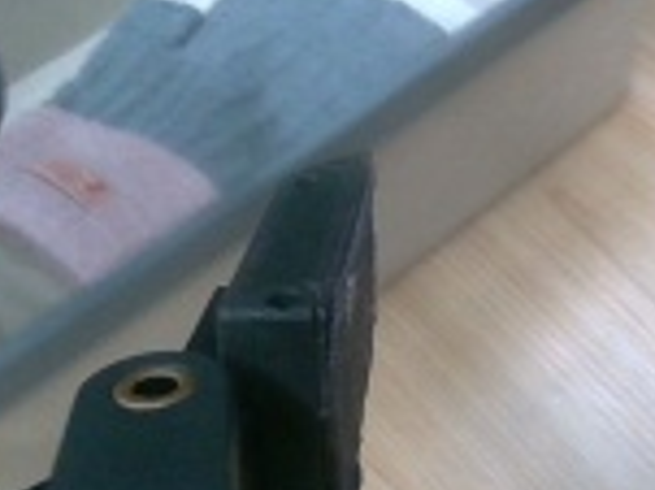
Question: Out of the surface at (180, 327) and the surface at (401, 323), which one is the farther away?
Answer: The surface at (401, 323)

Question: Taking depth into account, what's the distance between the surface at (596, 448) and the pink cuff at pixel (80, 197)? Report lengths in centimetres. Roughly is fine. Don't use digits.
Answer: Sixteen centimetres

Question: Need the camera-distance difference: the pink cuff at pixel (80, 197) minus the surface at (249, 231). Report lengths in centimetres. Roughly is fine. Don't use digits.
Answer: Six centimetres

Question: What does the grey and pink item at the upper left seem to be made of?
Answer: Knitted fabric

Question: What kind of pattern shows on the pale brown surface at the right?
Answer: Wood grain

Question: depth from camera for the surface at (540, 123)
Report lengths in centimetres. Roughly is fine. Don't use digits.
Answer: Twenty-eight centimetres

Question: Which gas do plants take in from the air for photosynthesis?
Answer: Carbon dioxide

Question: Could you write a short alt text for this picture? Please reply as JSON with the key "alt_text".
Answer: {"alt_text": "A dark gripper part in front of a pale box holding a grey and pink glove, beside a light wood-look surface."}

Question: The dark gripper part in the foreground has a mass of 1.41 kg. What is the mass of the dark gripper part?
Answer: 1.41 kg

